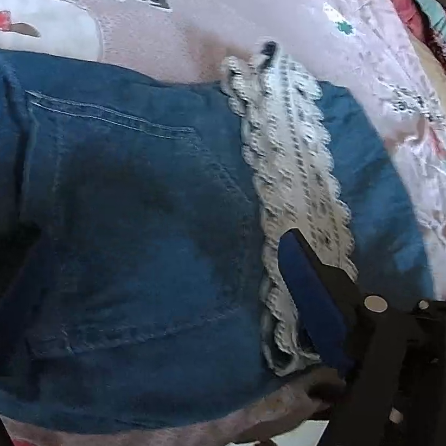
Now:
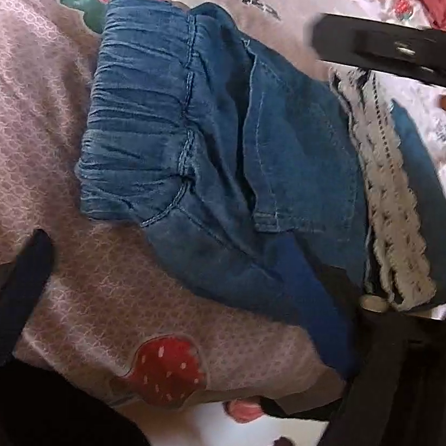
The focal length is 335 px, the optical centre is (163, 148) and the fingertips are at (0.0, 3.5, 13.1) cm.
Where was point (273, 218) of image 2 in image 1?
[59, 339]
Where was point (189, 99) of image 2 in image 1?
out of view
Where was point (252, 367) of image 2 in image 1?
out of view
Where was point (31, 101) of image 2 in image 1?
out of view
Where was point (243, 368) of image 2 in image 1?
out of view
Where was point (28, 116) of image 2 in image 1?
out of view
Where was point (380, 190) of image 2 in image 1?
[285, 215]
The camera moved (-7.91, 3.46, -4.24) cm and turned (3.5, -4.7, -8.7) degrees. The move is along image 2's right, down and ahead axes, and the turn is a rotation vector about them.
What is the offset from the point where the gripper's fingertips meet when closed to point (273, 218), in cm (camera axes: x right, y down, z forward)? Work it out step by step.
In image 1: (59, 339)
Lens distortion: too large to triangulate
Depth by eye: about 13.6 cm
Right of the camera: about 4.7 cm
Down from the camera: about 3.0 cm
From the fingertips = (right, down, depth) - fingertips = (4.7, 3.0, 13.6) - (0.0, 3.5, 13.1) = (4.7, -0.5, 0.5) cm
Between the fingers? maybe
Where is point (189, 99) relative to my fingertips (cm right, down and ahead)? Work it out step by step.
In image 1: out of view, so can't triangulate
Depth by eye: about 12.3 cm
Right of the camera = (x - centre x) * depth / focal length = (189 - 163) * 12.3 / 335 = 1.0 cm
Down from the camera = (y - centre y) * depth / focal length = (99 - 148) * 12.3 / 335 = -1.8 cm
From the fingertips = (right, down, depth) - fingertips = (1.0, -1.8, 12.3) - (0.0, 3.5, 13.1) = (1.0, -5.3, -0.8) cm
Between the fingers? no
